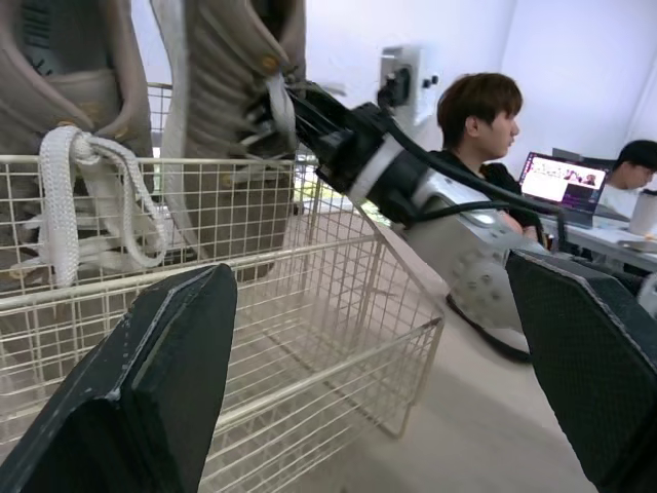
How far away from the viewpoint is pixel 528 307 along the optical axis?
0.299 ft

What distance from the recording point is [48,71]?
7.80 inches

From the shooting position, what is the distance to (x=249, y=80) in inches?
10.15

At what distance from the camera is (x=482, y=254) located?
0.25 m

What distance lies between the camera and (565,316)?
2.99 inches

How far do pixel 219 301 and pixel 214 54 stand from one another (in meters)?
0.20

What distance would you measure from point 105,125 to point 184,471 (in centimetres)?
19.3

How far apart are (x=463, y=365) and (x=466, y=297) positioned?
16.2 cm

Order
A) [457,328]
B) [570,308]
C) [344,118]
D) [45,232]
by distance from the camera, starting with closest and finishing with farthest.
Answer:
[570,308] < [45,232] < [344,118] < [457,328]

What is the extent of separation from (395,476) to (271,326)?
190mm

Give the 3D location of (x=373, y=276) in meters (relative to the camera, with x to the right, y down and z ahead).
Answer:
(0.029, 0.025, 0.293)

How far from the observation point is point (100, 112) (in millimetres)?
204

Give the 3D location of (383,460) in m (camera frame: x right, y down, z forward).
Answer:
(0.036, 0.153, 0.282)

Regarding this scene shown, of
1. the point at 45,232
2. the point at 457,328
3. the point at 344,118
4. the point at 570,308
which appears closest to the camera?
the point at 570,308

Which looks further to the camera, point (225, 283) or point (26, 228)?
point (26, 228)

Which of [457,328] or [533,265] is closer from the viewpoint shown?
[533,265]

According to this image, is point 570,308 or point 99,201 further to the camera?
point 99,201

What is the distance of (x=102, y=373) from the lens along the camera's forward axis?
5.8 cm

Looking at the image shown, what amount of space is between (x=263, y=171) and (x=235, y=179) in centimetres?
2.0

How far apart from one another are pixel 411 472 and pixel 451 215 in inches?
7.00

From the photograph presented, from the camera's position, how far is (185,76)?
0.24 meters

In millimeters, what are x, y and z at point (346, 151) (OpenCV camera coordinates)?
(10, -62, 279)

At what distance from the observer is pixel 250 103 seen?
266mm
